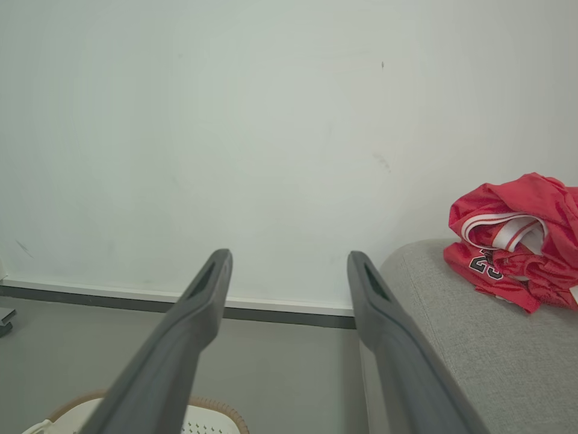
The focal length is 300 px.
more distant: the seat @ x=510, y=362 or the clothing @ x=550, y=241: clothing
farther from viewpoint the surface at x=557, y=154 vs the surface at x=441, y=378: surface at x=557, y=154
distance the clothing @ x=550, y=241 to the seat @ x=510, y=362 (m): 0.13
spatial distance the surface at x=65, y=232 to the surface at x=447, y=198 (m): 0.89
